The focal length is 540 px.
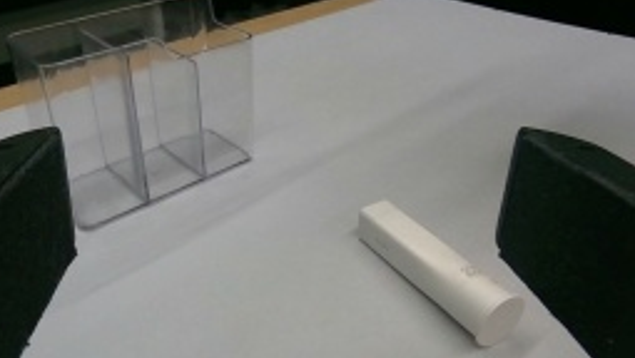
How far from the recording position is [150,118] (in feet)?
0.980

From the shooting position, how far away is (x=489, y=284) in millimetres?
247

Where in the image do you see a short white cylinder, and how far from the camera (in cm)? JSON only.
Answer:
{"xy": [442, 269], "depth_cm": 25.8}

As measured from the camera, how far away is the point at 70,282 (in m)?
0.266

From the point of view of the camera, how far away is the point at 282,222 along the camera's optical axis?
316 mm

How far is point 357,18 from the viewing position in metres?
0.652

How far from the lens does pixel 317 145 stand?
0.395 meters

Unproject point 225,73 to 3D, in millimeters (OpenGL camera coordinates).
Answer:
(-56, 64, -324)

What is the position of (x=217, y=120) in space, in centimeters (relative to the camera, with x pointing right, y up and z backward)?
(-6.3, 3.7, -33.6)

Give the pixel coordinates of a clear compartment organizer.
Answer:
(138, 108)

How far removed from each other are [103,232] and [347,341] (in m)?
0.155

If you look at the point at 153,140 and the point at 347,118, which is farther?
the point at 347,118

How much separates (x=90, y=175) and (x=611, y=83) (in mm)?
441

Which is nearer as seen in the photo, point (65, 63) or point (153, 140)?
point (65, 63)

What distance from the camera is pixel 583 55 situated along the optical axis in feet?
1.837

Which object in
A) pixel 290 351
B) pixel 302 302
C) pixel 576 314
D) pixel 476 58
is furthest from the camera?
pixel 476 58

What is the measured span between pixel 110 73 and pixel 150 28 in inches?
2.83

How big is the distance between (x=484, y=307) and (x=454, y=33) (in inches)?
17.10

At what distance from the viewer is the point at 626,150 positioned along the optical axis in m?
0.401
